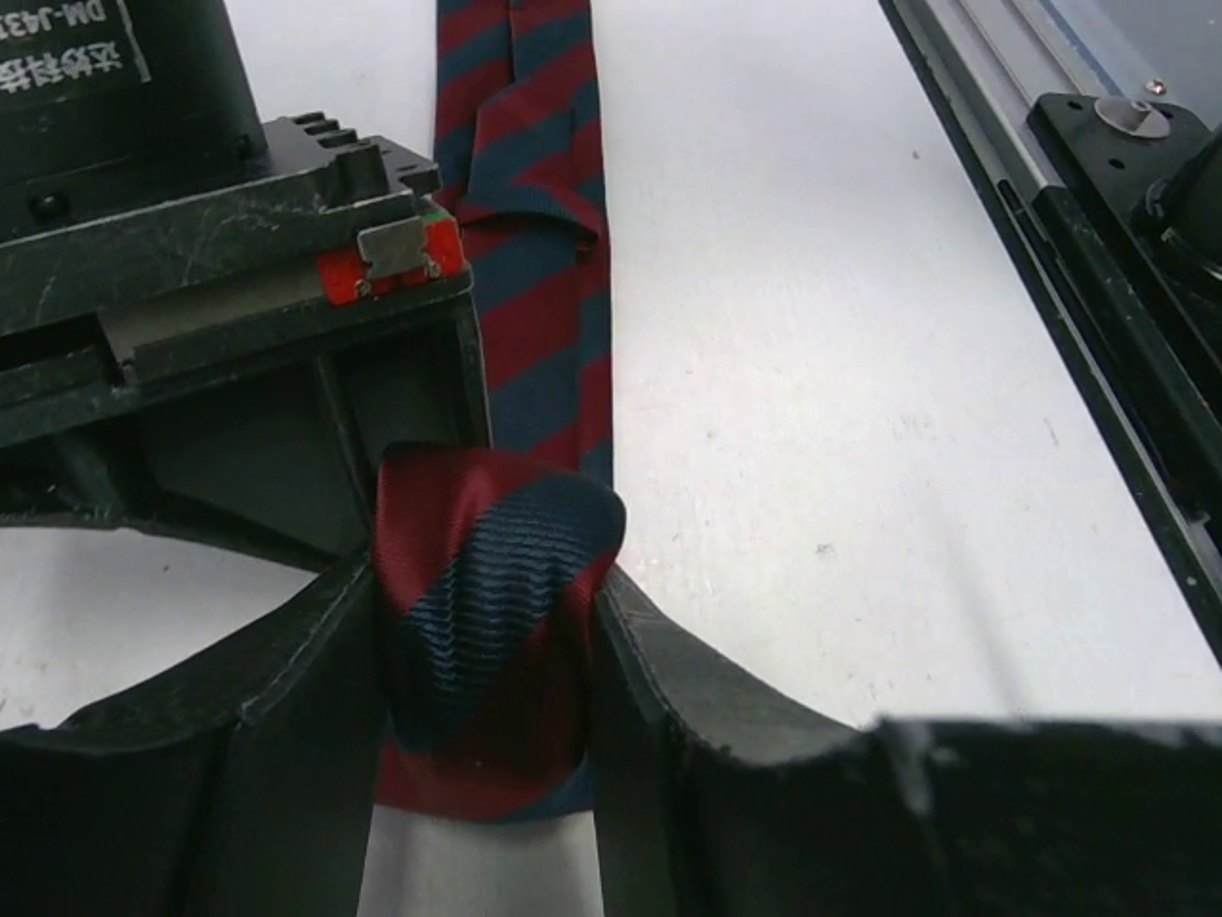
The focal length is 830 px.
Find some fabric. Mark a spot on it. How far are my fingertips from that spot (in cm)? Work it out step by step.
Where the fingertips would meet: at (484, 563), depth ≈ 14.9 cm
Fabric: at (497, 535), depth ≈ 12.0 cm
Forward = object depth − fingertip depth = 12.0 − 14.9 = -2.9 cm
Right of the fingertips ≈ 0.3 cm
Down from the fingertips ≈ -0.7 cm
Straight-line distance = √(forward² + right² + down²) = √((-2.9)² + 0.3² + (-0.7)²) = 3.0 cm
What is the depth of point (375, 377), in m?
0.137
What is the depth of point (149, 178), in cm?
10.9
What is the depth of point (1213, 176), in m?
0.262
